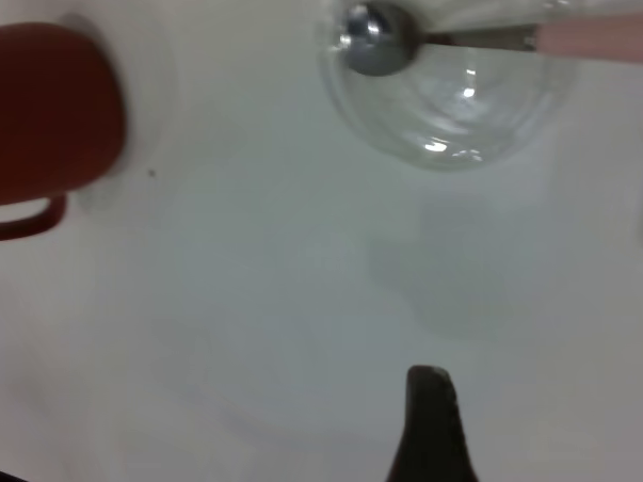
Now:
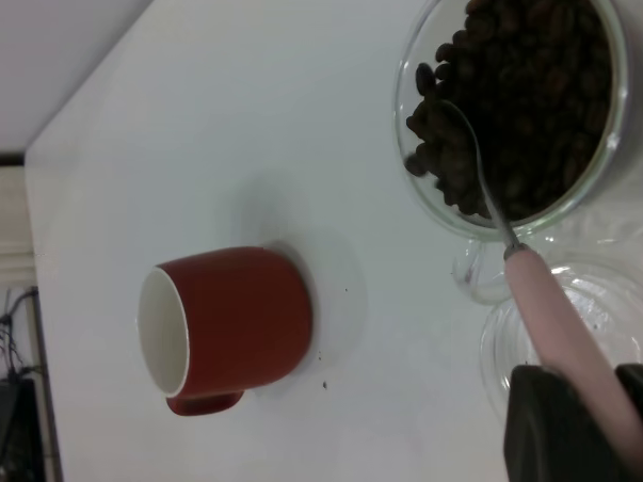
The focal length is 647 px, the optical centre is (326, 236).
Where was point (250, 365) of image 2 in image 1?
[50, 156]
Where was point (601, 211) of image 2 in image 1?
out of view
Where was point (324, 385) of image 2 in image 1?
[150, 173]
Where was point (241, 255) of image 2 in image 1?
[17, 29]
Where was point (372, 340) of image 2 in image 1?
[190, 103]
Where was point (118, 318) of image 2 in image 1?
out of view
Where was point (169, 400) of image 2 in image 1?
out of view
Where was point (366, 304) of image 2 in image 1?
[175, 61]
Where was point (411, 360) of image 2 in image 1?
[232, 112]
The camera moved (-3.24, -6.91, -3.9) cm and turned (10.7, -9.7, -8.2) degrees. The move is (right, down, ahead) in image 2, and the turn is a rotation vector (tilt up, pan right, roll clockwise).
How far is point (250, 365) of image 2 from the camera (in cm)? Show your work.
Same point in image 1: (50, 156)
Lens distortion: small
With the camera's turn undone = (50, 156) rotated by (-10.7, 9.7, 8.2) degrees = (179, 250)
Shift in y = 250 − 365 = -115 px
Pixels from centre = 250 − 236 = 14 px
Depth = (focal length × move down − pixels from centre × move ahead) / shift = (647 × (-6.91) − 14 × (-3.9)) / (-115) = (-4470.77 − (-54.6)) / (-115) = -4416.17 / (-115) = 38.4 cm
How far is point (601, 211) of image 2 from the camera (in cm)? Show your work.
Same point in image 1: out of view, so can't triangulate
Depth by eye ≈ 25.9 cm
